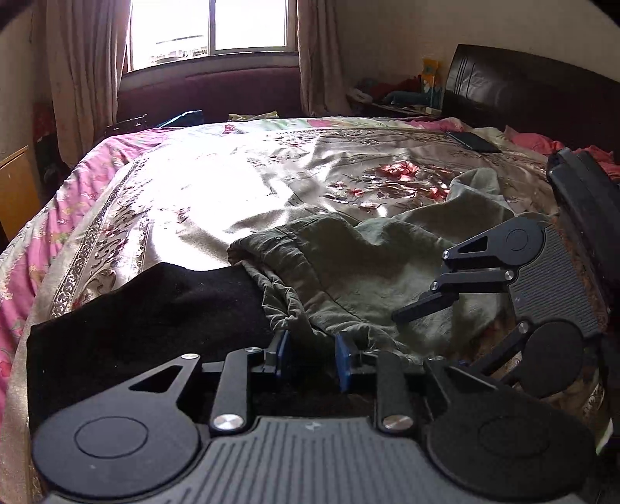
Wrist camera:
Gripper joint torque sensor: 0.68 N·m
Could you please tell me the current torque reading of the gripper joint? 0.68 N·m
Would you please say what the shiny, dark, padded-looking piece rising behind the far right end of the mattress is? A headboard
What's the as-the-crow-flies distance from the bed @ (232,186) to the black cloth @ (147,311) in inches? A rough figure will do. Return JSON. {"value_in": 14}
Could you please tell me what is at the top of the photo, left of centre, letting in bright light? A window
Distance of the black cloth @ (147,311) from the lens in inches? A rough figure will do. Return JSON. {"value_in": 7}
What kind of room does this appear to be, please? A bedroom
